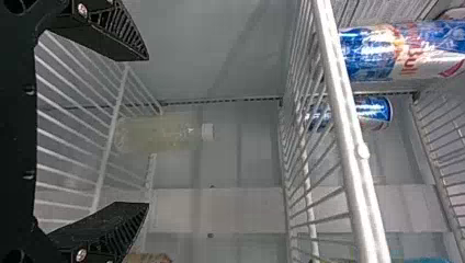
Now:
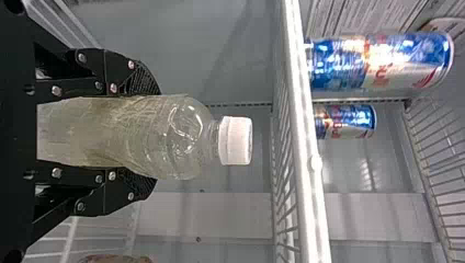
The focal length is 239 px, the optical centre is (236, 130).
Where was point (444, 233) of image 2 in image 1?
[456, 223]
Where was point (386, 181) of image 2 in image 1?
[395, 173]
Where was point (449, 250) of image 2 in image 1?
[461, 240]
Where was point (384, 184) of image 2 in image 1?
[393, 176]
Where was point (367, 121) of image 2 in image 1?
[383, 113]
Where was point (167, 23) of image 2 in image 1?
[181, 15]
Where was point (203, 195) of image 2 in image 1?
[214, 191]
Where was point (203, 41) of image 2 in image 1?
[216, 33]
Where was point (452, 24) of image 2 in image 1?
out of view
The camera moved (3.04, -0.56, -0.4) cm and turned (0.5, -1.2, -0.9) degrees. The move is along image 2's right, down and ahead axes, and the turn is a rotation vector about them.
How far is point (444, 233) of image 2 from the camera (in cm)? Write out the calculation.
Same point in image 1: (456, 223)
Lens distortion: small
Corrected for the turn = (456, 223) rotated by (-0.5, 1.2, 0.9) degrees = (465, 231)
Parallax in x = 465 - 444 = 21 px
Pixels from centre = 465 - 236 = 229 px
Depth = (focal length * move right - pixels from centre * move ahead) / parallax = (239 * 3.04 - 229 * (-0.4)) / 21 = (726.56 - (-91.6)) / 21 = 818.16 / 21 = 39.0 cm
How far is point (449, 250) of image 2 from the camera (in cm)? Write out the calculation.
Same point in image 1: (461, 240)
Lens distortion: small
Corrected for the turn = (461, 240) rotated by (-0.5, 1.2, 0.9) degrees = (470, 248)
Parallax in x = 470 - 449 = 21 px
Pixels from centre = 470 - 236 = 234 px
Depth = (focal length * move right - pixels from centre * move ahead) / parallax = (239 * 3.04 - 234 * (-0.4)) / 21 = (726.56 - (-93.6)) / 21 = 820.16 / 21 = 39.1 cm
